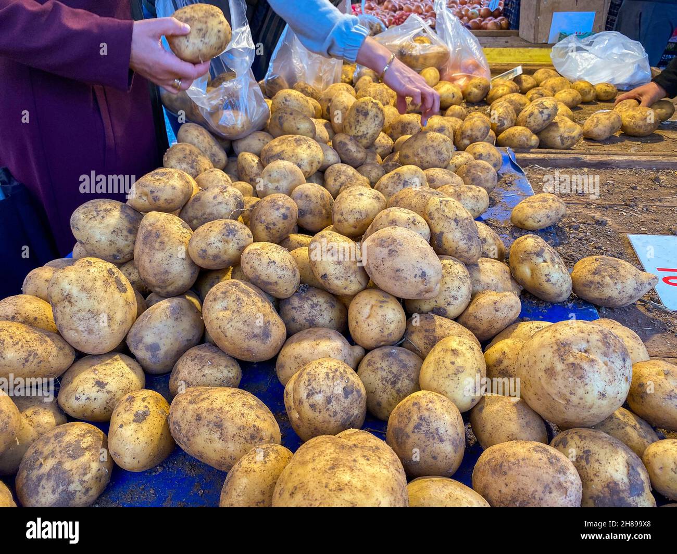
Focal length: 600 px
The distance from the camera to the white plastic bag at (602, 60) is 138 centimetres.
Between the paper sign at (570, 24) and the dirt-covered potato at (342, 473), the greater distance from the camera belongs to the paper sign.
